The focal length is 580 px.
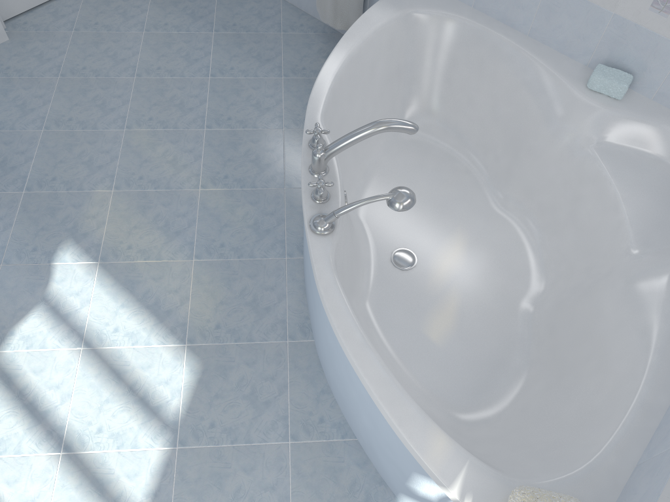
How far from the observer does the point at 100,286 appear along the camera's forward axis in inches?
79.3

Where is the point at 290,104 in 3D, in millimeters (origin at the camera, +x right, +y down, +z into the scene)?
(-199, -649, 2576)

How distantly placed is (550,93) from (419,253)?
0.75 m

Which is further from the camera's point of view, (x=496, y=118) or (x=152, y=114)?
(x=152, y=114)

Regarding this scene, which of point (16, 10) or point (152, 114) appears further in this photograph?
point (16, 10)

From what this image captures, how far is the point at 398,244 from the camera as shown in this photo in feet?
7.06

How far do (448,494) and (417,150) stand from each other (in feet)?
4.91

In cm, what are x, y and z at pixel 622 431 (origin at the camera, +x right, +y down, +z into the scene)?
(68, 42, 136)

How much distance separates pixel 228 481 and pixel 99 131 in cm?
154

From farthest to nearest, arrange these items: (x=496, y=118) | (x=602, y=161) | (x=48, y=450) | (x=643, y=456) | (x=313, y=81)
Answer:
(x=313, y=81), (x=496, y=118), (x=602, y=161), (x=48, y=450), (x=643, y=456)

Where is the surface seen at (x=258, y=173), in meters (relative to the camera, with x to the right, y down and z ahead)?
(-0.31, -0.31, 2.34)

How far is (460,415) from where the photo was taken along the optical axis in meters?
1.79

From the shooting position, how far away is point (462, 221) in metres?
2.23

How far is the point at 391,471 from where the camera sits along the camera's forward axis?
5.22 feet

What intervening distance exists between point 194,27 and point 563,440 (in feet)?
8.05

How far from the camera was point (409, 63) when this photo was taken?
7.80ft

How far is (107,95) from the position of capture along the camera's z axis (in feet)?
8.36

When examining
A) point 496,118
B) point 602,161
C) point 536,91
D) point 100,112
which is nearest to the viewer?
point 602,161

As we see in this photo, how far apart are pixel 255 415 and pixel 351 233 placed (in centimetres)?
67

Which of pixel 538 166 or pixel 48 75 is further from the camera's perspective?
pixel 48 75

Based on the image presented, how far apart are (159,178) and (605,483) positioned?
6.01 ft

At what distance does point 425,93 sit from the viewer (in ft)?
7.97

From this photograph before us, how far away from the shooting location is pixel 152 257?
209 centimetres
